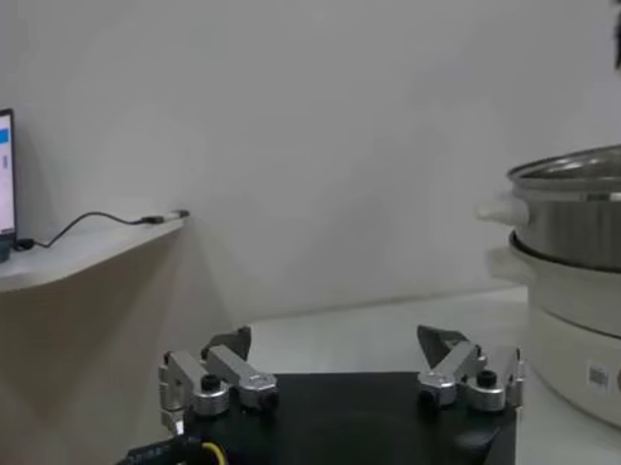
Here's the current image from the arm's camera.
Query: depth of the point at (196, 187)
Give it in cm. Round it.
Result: about 75 centimeters
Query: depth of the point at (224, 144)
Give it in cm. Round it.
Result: about 73 centimeters
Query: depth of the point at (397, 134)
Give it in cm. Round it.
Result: about 68 centimeters
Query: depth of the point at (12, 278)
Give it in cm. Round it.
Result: about 43 centimeters
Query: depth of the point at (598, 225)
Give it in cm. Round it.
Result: about 32 centimeters
